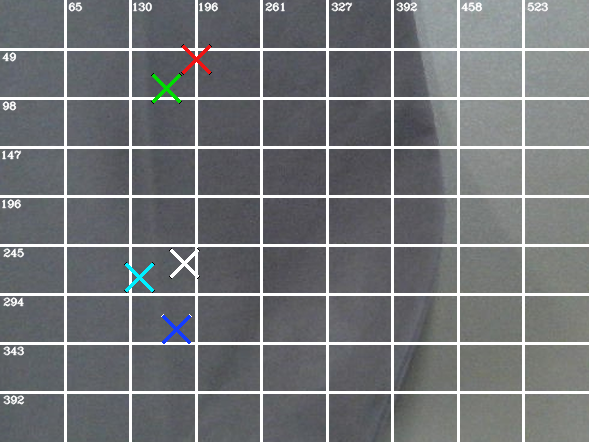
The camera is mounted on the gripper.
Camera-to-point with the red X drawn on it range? 9.8 inches
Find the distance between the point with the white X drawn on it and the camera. 9.6 inches
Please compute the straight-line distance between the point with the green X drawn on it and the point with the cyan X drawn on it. 3.4 inches
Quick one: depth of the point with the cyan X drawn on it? 9.8 inches
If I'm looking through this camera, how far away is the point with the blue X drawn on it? 9.6 inches
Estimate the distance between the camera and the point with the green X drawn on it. 9.9 inches
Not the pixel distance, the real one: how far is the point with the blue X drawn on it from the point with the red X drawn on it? 4.7 inches
